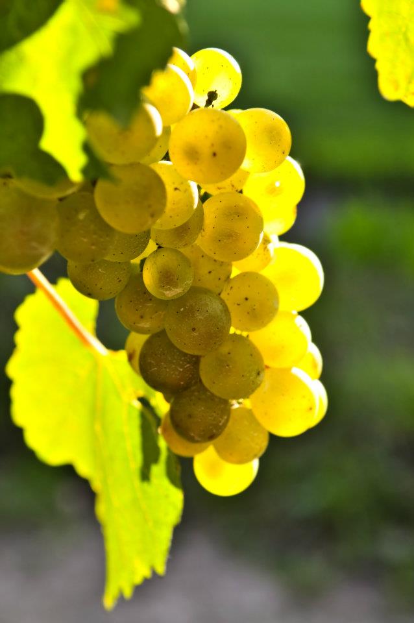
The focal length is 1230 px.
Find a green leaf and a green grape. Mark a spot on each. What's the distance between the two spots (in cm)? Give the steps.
Green leaf: at (98, 433), depth ≈ 30.5 cm
Green grape: at (207, 146), depth ≈ 21.4 cm
Difference across the image ≈ 6.5 cm
Depth difference = 30.5 − 21.4 = 9.1 cm
Total distance = √(difference across the image² + depth difference²) = √(6.5² + 9.1²) = 11.2 cm
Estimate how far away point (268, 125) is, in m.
0.228
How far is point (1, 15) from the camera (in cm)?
18.9
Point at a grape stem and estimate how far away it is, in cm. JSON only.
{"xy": [66, 312], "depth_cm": 28.3}
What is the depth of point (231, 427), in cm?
25.7
